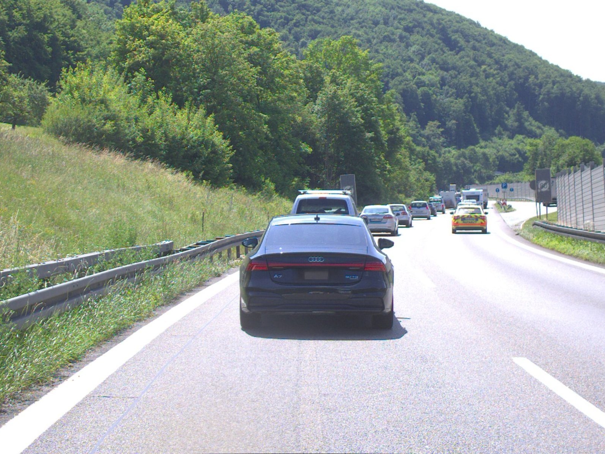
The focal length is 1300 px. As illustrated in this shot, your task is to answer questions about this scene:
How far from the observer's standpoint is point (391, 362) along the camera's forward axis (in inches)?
506

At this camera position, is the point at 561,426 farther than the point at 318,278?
No

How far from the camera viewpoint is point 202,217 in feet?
170

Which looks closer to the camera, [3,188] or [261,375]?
[261,375]

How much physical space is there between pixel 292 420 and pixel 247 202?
59.5 m

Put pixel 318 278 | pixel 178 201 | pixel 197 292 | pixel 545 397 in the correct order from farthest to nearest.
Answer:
pixel 178 201 > pixel 197 292 > pixel 318 278 > pixel 545 397

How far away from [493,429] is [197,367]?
4.04 metres

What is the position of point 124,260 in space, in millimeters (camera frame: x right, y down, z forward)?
(-2497, 471, 18173)

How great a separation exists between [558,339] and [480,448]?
7302 millimetres

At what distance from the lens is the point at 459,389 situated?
1089 centimetres

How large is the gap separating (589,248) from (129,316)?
25.2m

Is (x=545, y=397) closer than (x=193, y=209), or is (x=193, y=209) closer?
(x=545, y=397)

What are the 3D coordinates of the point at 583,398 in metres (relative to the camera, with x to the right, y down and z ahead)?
(2.26, 1.37, 10.44)

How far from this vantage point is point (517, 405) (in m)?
10.1

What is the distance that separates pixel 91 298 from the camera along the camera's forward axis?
14695mm

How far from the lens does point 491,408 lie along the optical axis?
9.89 meters

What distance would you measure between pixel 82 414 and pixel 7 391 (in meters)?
0.57

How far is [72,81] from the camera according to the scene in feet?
251

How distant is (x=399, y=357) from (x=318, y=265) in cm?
196

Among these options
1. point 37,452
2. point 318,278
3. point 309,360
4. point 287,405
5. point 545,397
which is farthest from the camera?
point 318,278

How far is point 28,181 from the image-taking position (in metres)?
36.9

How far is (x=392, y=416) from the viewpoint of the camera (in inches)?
371

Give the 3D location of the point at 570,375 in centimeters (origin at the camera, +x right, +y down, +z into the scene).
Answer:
(247, 136, 1197)
